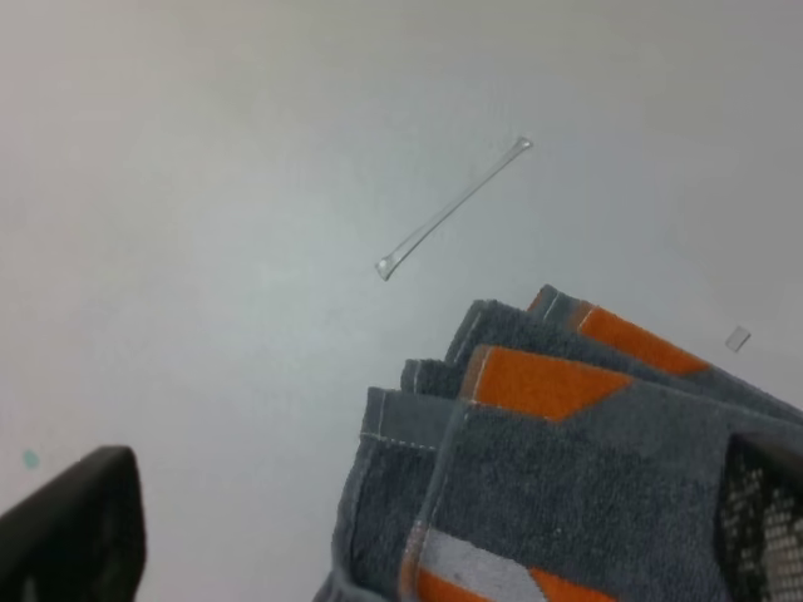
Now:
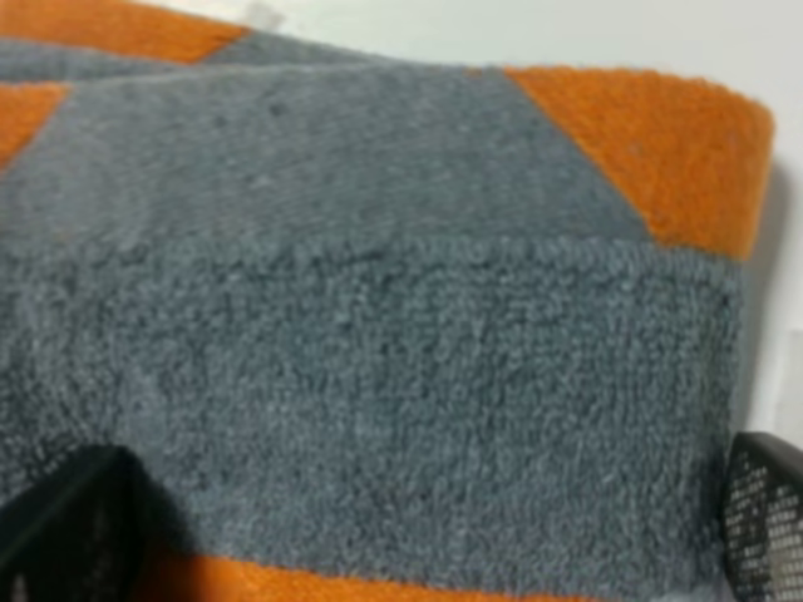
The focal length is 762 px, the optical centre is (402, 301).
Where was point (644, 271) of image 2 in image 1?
out of view
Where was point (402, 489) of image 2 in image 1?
out of view
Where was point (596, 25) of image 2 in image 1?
out of view
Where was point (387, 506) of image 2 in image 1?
out of view
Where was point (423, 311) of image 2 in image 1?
out of view
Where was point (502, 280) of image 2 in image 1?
out of view
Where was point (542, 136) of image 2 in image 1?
out of view
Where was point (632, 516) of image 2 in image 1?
out of view
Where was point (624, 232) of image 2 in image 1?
out of view
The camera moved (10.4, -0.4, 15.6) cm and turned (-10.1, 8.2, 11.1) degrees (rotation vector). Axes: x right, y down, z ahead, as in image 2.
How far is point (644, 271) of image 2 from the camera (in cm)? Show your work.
Same point in image 1: out of view, so can't triangulate
Estimated depth ≈ 9.9 cm
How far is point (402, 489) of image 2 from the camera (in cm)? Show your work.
Same point in image 1: out of view, so can't triangulate
Estimated depth ≈ 10.4 cm
